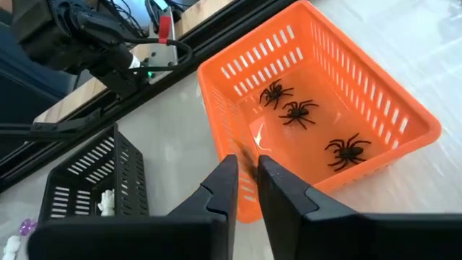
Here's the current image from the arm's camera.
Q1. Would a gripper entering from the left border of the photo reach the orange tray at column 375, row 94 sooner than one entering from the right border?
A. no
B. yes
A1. A

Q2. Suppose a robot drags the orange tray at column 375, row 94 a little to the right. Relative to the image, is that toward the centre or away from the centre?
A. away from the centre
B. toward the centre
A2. A

